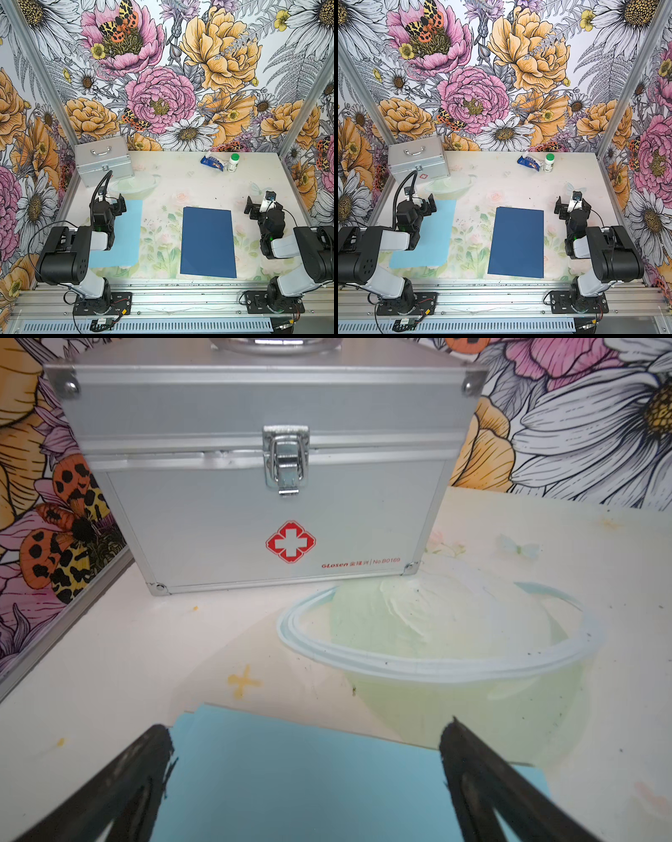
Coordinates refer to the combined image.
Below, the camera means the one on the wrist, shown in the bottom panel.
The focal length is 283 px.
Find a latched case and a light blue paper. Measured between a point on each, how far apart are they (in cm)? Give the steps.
Latched case: pixel (265, 521), depth ≈ 20.7 cm
Light blue paper: pixel (299, 775), depth ≈ 15.8 cm
Gap across the image ≈ 14.5 cm
Depth gap = 20.7 - 15.8 = 4.9 cm
Straight-line distance = √(gap across the image² + depth gap²) = √(14.5² + 4.9²) = 15.3 cm
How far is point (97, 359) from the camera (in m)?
0.15
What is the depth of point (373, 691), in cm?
19.3
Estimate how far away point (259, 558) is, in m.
0.23
